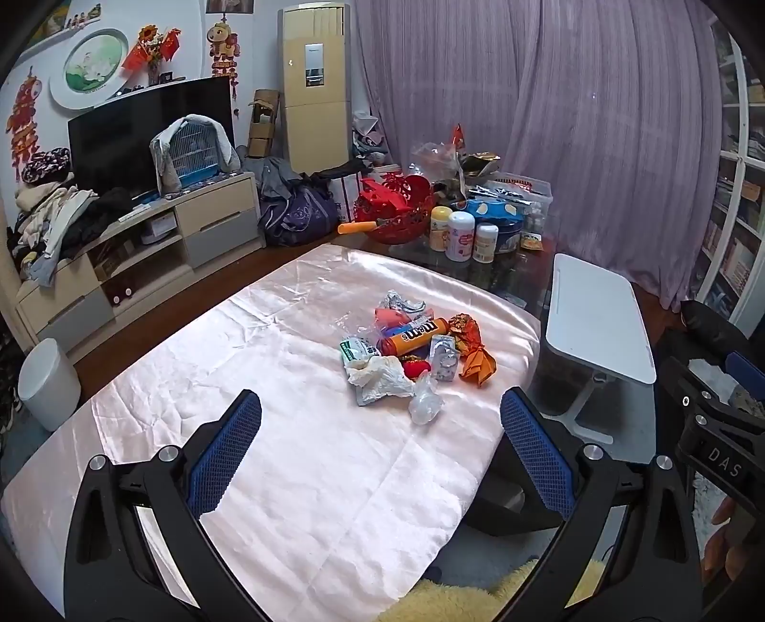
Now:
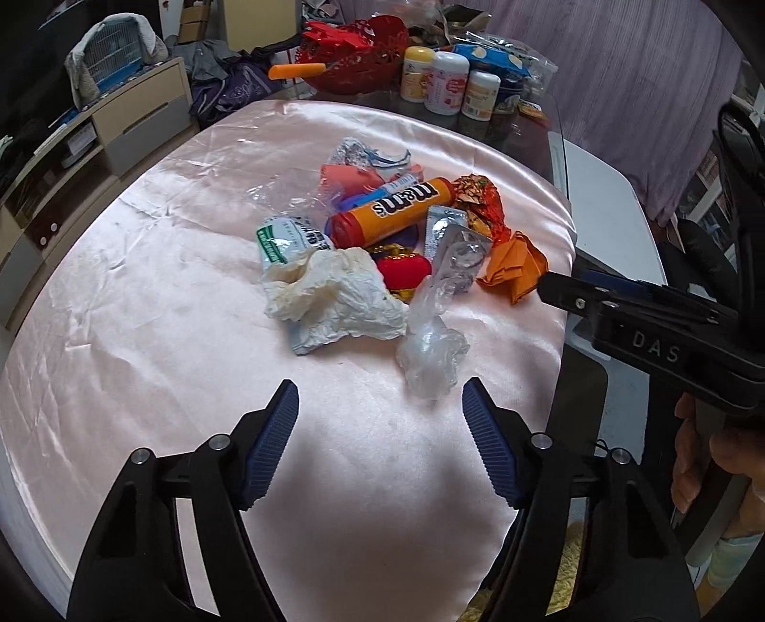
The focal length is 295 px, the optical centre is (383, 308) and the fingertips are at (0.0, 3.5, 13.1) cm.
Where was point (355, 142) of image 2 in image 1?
[394, 294]
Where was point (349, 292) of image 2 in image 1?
[387, 373]
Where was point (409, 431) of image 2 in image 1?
[412, 445]
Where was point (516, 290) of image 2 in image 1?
[478, 379]
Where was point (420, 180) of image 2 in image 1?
[430, 319]
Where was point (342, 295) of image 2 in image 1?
[384, 375]
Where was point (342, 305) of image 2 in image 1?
[384, 379]
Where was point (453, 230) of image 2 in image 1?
[441, 348]
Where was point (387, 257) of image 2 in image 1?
[407, 361]
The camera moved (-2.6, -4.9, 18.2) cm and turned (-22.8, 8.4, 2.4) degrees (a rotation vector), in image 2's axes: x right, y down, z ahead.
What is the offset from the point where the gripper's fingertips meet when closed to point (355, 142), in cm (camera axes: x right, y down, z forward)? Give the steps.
Match in image 1: (394, 294)
Lens distortion: too large to triangulate
Estimated depth ≈ 24.0 cm
Right of the camera ≈ -2.6 cm
Down from the camera ≈ -15.2 cm
From the fingertips = (right, down, depth) − fingertips = (-2.6, -15.2, 24.0) − (0.0, 3.5, 13.1) = (-2.6, -18.7, 10.9) cm
Between the fingers? no
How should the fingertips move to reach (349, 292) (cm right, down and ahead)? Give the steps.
Match in image 1: (387, 373)
Lens distortion: small
Without the rotation = (387, 373) rotated by (22.8, -8.4, -2.4) degrees = (343, 255)
Shift in y = 255 − 292 = -37 px
Pixels from centre = 255 − 308 = -53 px
Depth = (focal length × move down − pixels from centre × move ahead) ÷ shift = (295 × (-4.9) − (-53) × 18.2) ÷ (-37) = (-1445.5 − (-964.6)) ÷ (-37) = -480.9 ÷ (-37) = 13.0 cm
Right of the camera = (x − centre x) × depth ÷ focal length = (349 − 383) × 13.0 ÷ 295 = -1.5 cm
Down from the camera = (y − centre y) × depth ÷ focal length = (292 − 308) × 13.0 ÷ 295 = -0.7 cm
From the fingertips = (right, down, depth) − fingertips = (-1.5, -0.7, 13.0) − (0.0, 3.5, 13.1) = (-1.5, -4.2, -0.1) cm
Between the fingers? no
